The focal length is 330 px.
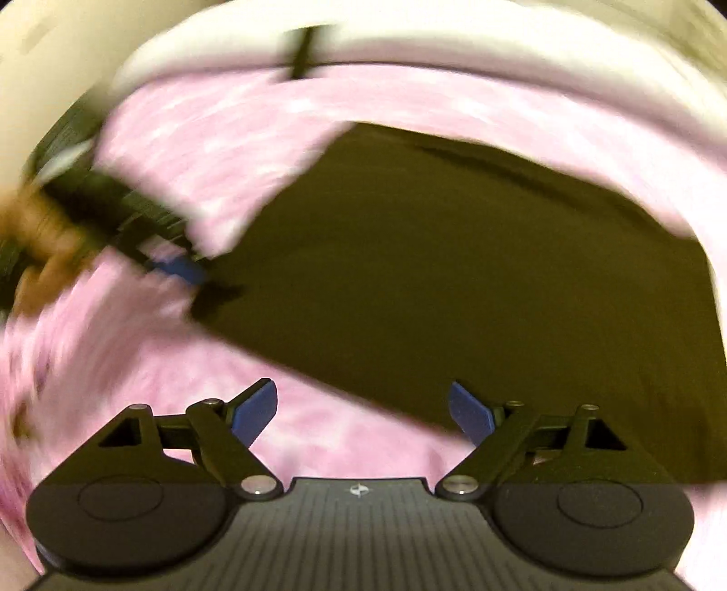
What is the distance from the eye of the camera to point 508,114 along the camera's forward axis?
39.4 centimetres

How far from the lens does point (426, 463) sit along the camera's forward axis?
186mm

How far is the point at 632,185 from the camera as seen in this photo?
0.30 meters

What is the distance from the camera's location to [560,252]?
0.26m

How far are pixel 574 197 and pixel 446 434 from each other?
27.7 centimetres

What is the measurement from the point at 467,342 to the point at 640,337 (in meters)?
0.15

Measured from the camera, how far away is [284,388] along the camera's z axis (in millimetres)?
222

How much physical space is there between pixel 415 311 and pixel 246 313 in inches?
4.99

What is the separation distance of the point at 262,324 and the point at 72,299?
260mm

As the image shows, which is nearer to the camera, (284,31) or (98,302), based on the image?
(98,302)

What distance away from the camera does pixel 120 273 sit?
301mm

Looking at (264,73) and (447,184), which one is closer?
(447,184)

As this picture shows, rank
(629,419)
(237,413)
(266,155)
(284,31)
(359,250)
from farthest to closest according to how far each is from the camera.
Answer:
(284,31) → (266,155) → (359,250) → (629,419) → (237,413)

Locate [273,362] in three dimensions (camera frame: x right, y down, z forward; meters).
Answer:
(-0.058, 0.035, 0.232)

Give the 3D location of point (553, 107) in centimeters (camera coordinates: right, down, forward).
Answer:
(30.6, -31.9, 40.1)

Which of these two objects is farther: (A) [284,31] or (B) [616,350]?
(A) [284,31]

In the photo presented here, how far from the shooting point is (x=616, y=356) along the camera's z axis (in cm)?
20.2

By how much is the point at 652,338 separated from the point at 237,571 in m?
0.31

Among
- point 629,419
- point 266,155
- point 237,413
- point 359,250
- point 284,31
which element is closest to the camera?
point 237,413

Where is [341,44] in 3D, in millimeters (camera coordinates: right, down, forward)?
(-29, -487, 485)

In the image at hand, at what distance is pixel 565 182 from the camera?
307 mm

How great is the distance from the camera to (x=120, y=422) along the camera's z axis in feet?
0.24

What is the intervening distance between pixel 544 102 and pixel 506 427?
0.55m
